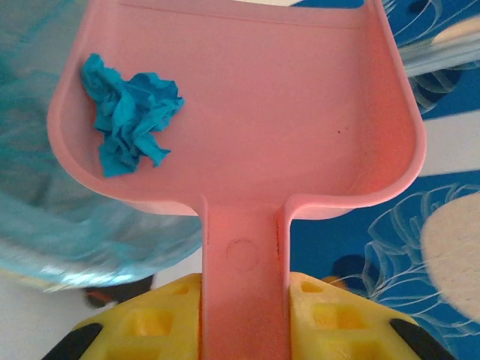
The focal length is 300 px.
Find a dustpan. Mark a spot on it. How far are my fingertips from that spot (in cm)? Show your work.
Where the fingertips would meet: pixel (245, 289), depth ≈ 9.4 cm
Dustpan: pixel (247, 112), depth ≈ 14.5 cm
Ahead = object depth - fingertip depth = 14.5 - 9.4 = 5.1 cm
Right of the fingertips ≈ 0.2 cm
Down from the fingertips ≈ -6.8 cm
Distance = √(ahead² + right² + down²) = √(5.1² + 0.2² + (-6.8)²) = 8.5 cm
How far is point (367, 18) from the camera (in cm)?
15.6
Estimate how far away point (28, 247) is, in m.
0.11
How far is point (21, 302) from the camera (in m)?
0.35
